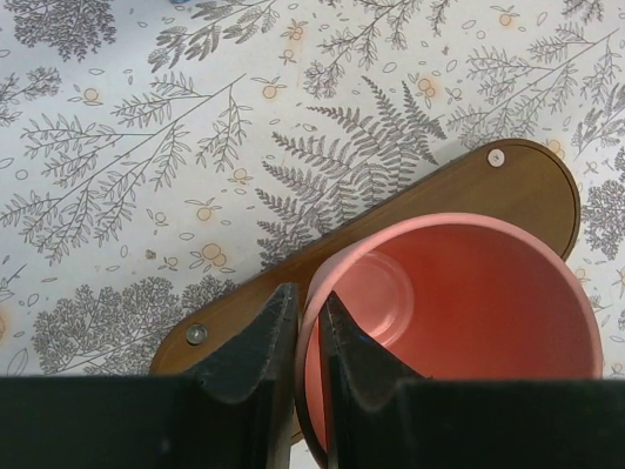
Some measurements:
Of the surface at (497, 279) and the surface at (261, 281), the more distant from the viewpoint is the surface at (261, 281).
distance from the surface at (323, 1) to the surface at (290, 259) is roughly 17 cm
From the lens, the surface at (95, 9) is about 27 cm away.
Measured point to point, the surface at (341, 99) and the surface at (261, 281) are 13 cm apart.
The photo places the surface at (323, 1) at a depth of 30 cm.
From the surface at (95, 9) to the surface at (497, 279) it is 27 cm.
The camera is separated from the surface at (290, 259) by 28 cm.
